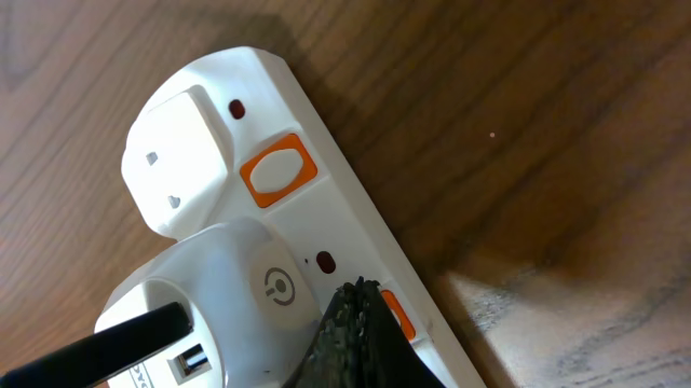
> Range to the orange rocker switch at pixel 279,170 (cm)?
10.6 cm.
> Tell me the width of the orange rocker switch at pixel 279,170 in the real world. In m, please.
Best guess: 0.021 m.
